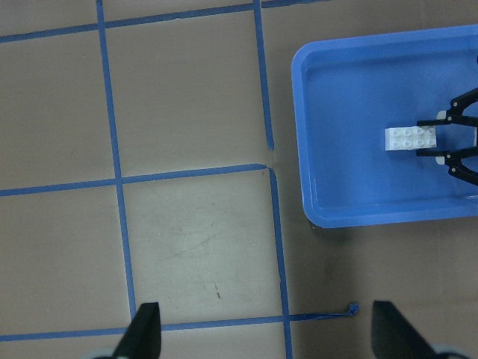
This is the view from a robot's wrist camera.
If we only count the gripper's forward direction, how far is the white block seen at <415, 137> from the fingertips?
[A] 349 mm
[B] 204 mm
A
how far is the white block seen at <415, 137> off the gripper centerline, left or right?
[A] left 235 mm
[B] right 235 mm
B
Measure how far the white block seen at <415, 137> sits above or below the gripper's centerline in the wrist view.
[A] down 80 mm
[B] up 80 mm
B
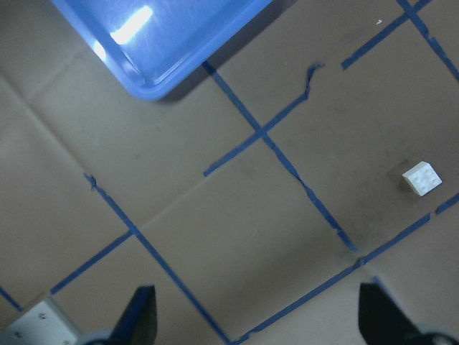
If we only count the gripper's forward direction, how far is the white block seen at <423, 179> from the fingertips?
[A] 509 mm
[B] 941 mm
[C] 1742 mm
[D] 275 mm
D
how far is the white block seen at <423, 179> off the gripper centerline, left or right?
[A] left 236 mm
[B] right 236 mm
B
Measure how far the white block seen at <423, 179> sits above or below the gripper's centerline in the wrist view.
Up 19 mm.
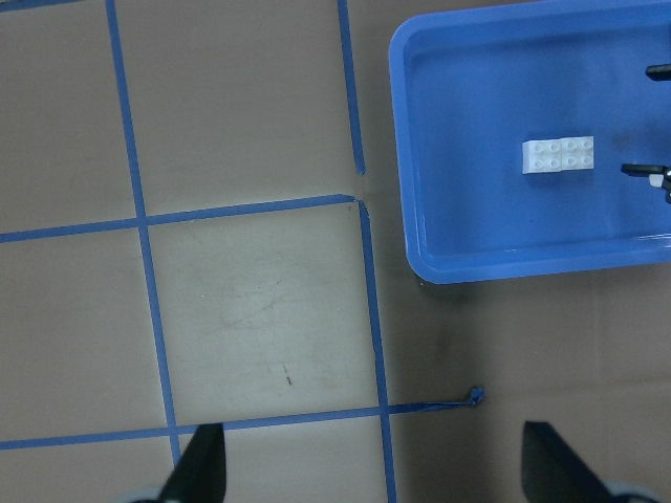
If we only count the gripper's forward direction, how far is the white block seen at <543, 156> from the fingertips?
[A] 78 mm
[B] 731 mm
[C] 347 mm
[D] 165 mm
C
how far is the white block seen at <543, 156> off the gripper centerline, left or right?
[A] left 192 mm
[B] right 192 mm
B
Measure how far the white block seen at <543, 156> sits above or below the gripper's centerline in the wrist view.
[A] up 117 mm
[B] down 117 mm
A
